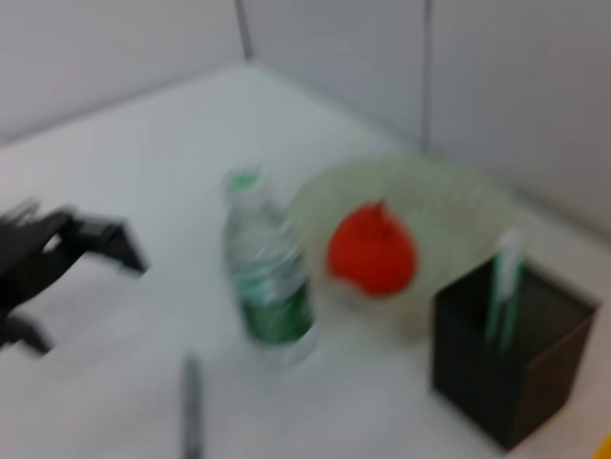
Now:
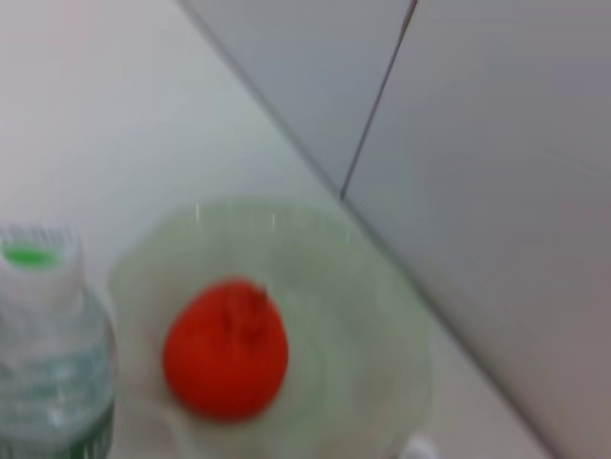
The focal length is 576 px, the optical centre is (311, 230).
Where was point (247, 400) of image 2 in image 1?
[391, 275]
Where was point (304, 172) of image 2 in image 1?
[391, 133]
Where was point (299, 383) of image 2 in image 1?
[427, 267]
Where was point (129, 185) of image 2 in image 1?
[268, 178]
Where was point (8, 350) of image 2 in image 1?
[240, 243]
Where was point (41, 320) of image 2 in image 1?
[254, 217]
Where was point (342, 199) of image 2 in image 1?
[427, 143]
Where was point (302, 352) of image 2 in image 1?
[423, 247]
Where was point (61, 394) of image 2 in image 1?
[275, 267]
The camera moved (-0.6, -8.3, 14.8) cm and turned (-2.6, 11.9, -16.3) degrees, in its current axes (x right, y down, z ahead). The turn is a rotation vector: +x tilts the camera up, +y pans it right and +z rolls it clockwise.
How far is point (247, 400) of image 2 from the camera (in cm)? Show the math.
Match in image 1: (391, 275)
Lens distortion: small
With the camera's turn undone = (391, 275) rotated by (2.6, -11.9, 16.3) degrees = (260, 252)
Disparity in y = 252 - 400 = -148 px
Pixels from centre = 252 - 230 = 22 px
Depth = (focal length * move down - pixels from centre * move ahead) / disparity = (576 * (-8.3) - 22 * 14.8) / (-148) = (-4780.8 - 325.6) / (-148) = -5106.4 / (-148) = 34.5 cm
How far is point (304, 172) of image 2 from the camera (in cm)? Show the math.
Match in image 1: (391, 133)
Lens distortion: small
With the camera's turn undone = (391, 133) rotated by (2.6, -11.9, 16.3) degrees = (300, 117)
Disparity in y = 117 - 172 = -55 px
Pixels from centre = 117 - 230 = -113 px
Depth = (focal length * move down - pixels from centre * move ahead) / disparity = (576 * (-8.3) - (-113) * 14.8) / (-55) = (-4780.8 - (-1672.4)) / (-55) = -3108.4 / (-55) = 56.5 cm
